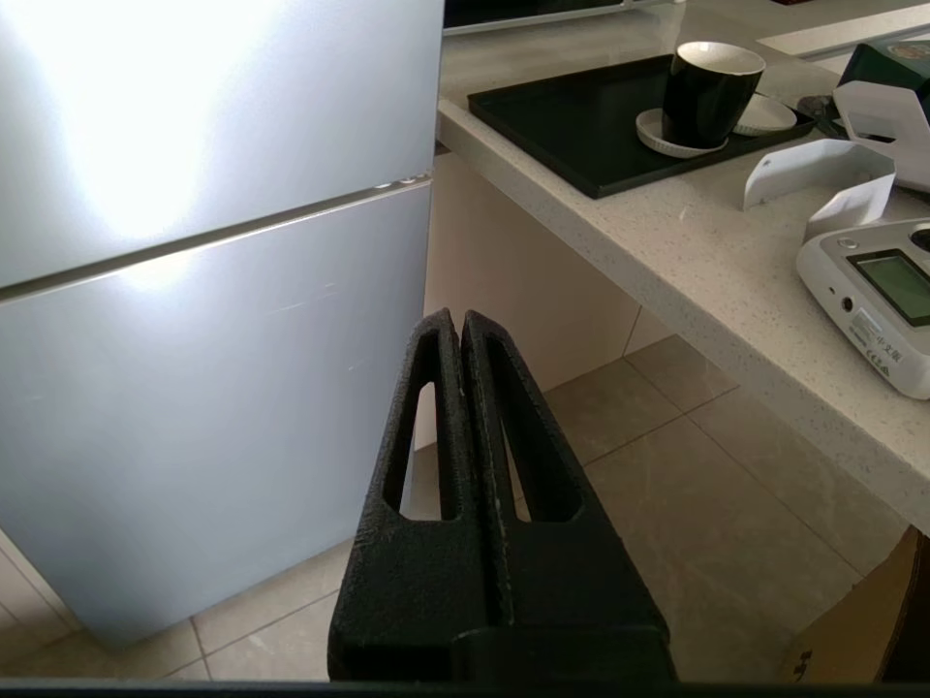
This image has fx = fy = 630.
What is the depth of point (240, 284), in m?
0.72
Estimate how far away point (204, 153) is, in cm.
60.1
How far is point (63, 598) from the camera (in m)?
0.92
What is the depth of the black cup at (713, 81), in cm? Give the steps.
Actual span ≈ 11.6 cm
Endpoints: (699, 147), (722, 44)
Apparent span = sqrt((722 - 699)^2 + (147 - 44)^2) = 106 px
Depth = focal length * actual span / apparent span = 630 * 11.6 / 106 = 68.9 cm
